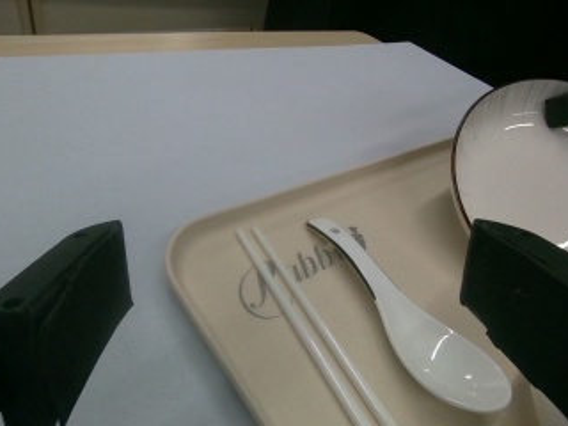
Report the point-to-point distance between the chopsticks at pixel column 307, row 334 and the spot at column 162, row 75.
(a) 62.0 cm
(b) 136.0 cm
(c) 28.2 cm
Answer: (c) 28.2 cm
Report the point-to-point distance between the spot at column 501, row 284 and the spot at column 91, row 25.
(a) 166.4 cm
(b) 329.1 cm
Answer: (a) 166.4 cm
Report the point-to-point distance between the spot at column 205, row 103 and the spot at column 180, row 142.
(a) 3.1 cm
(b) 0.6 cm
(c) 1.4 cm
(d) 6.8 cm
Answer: (d) 6.8 cm
